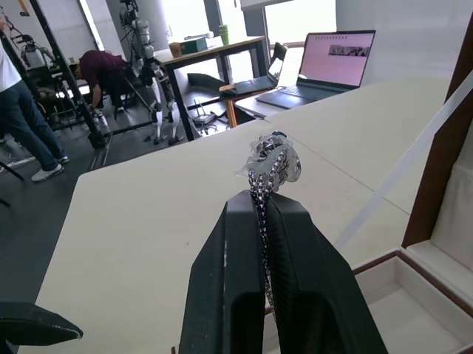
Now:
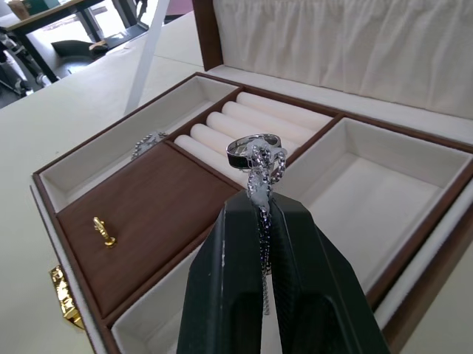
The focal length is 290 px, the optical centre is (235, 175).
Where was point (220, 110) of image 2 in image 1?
out of view
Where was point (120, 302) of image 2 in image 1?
out of view
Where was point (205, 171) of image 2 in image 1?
out of view
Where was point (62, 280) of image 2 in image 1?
out of view
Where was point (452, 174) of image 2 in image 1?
out of view
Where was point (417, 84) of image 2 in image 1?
out of view
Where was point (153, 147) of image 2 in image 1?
out of view
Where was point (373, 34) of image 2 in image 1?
out of view
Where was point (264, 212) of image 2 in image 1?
moved
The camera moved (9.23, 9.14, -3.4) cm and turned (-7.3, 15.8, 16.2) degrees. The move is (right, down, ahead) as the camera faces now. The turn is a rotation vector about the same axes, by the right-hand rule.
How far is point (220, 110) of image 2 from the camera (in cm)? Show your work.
In image 1: out of view, so can't triangulate
Depth by eye ≈ 20.5 cm
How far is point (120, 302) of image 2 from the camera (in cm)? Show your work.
In image 1: out of view, so can't triangulate
Depth by eye ≈ 11.4 cm
